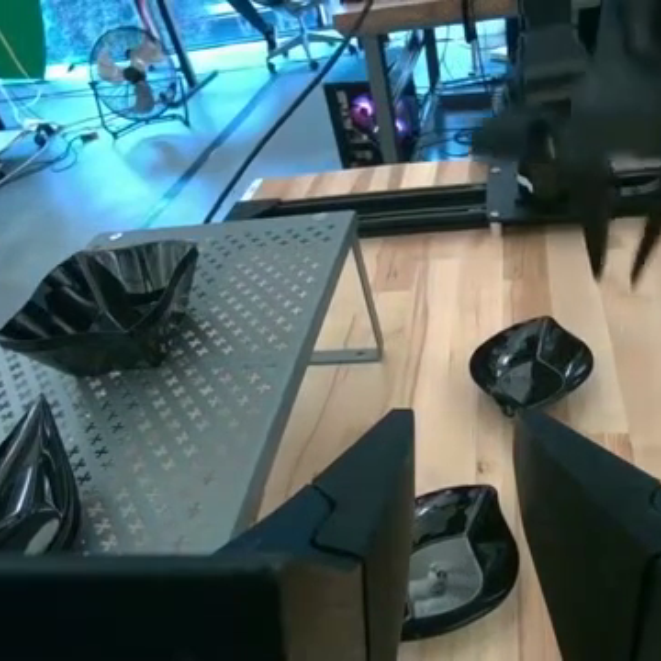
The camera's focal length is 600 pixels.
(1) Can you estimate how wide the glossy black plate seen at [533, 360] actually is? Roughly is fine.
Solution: 86 mm
